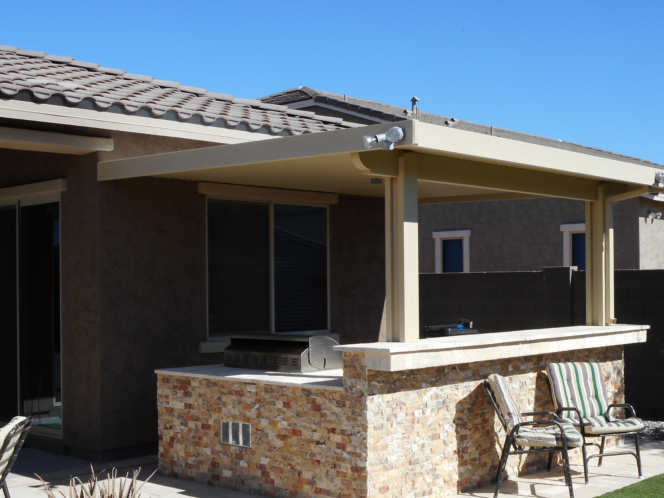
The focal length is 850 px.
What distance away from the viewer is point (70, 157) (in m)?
8.50

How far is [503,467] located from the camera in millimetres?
6739

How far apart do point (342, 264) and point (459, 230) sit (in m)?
8.26

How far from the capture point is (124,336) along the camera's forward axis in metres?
8.23

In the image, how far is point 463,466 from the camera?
6.88 m

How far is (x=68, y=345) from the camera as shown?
27.6ft

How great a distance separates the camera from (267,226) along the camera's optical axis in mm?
9585

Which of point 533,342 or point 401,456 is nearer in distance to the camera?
point 401,456

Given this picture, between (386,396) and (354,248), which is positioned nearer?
(386,396)

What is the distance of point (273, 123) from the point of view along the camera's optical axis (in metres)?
9.80

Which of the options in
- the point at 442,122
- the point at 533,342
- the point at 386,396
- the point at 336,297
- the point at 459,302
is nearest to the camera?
the point at 386,396

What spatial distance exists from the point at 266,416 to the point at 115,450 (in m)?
2.17

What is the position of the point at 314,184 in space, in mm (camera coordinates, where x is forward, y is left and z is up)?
(9149, 187, 686)

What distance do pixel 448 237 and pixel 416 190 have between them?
40.1 ft

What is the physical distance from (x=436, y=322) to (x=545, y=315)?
7.09 feet

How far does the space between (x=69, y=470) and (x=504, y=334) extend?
4.18 metres

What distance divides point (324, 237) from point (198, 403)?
11.4ft

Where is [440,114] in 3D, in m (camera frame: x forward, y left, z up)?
(21.81, -2.78, 3.45)

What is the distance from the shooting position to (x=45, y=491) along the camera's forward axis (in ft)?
21.7

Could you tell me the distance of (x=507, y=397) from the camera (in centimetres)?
688

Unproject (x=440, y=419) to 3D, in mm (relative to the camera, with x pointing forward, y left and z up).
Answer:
(6663, -857, -1352)

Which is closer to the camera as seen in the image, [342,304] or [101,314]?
[101,314]

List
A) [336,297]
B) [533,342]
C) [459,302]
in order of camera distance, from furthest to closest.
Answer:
[459,302]
[336,297]
[533,342]
